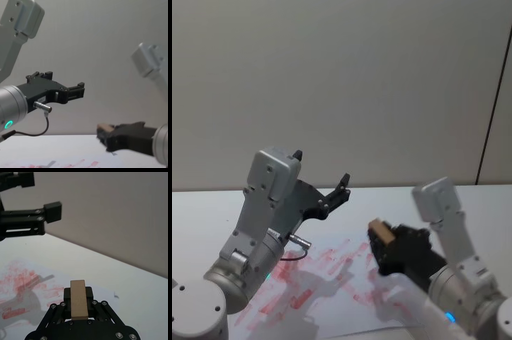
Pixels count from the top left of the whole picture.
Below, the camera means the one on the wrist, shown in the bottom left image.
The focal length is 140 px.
Q: Is the stamp near (78, 298) farther from the camera than point (43, 292), or is it the other way around? Answer in a sentence.
A: The more distant is point (43, 292).
Q: Please estimate how far the stamp near (78, 298) lies from point (85, 228). Tell me briefly.
A: Looks like 327 millimeters.
Q: What distance is point (148, 303) from the camera at? Answer in a sentence.
A: The camera is 332 millimeters from point (148, 303).
Q: How far away does point (48, 179) sit from the point where this was shot? Tell me briefly.
A: Around 408 millimeters.
Q: Determine the additional camera distance of point (44, 243) over point (24, 330). Tell me briefly.
A: About 216 millimeters further away.
